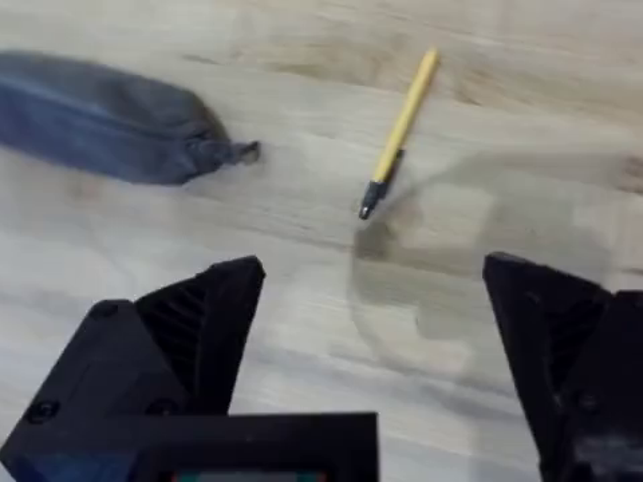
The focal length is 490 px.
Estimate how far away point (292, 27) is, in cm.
39.7
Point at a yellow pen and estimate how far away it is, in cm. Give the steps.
Pixel: (399, 133)
Edge pixels: (365, 219), (436, 50)
Apparent size = √((436 − 365)² + (219 − 50)²) = 183 px
Physical size ≈ 14.3 cm
Depth = focal length × physical size / apparent size = 490 × 14.3 / 183 = 38.3 cm
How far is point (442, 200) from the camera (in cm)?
39.4
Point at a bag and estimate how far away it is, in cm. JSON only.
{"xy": [83, 114], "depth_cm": 34.2}
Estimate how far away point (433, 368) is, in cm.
40.5
